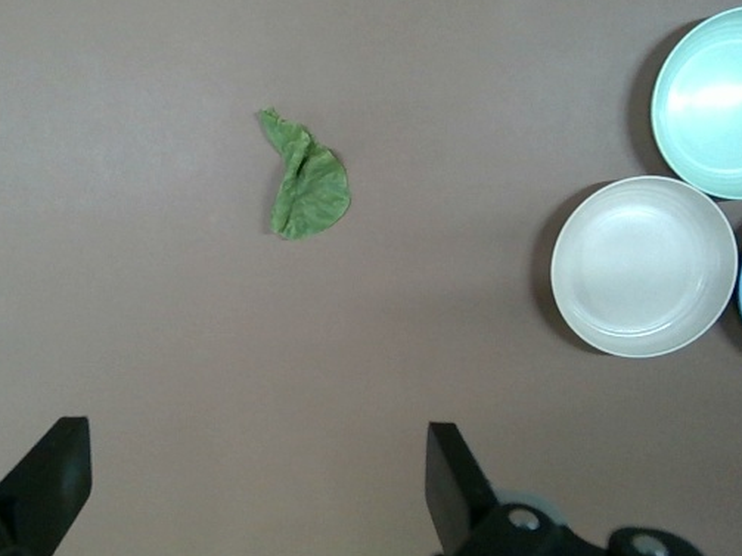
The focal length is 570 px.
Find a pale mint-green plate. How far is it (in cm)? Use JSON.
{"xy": [719, 96], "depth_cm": 60.7}
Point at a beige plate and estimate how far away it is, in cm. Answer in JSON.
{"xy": [645, 266], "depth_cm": 62.7}
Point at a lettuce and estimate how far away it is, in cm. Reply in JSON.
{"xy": [306, 176], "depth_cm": 62.4}
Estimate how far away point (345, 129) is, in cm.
62.8
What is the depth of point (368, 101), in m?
0.624
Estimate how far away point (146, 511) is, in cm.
68.1
